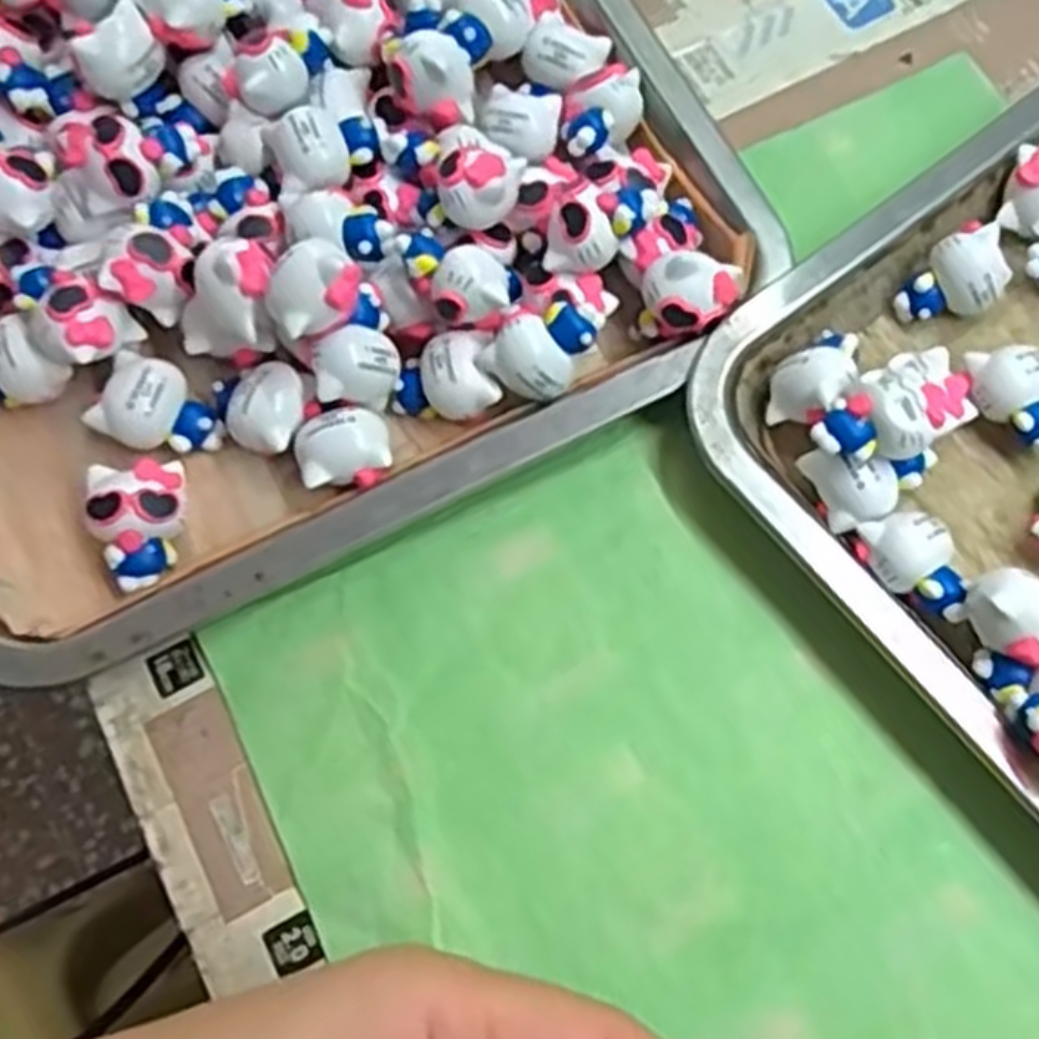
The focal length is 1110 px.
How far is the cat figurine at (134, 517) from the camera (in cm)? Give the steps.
Edge pixels: (139, 457), (138, 591)
Actual span ≈ 3.6 cm
Apparent span = sqrt((139 - 138)^2 + (591 - 457)^2) = 134 px
Depth = focal length * actual span / apparent span = 1110 * 3.6 / 134 = 29.8 cm
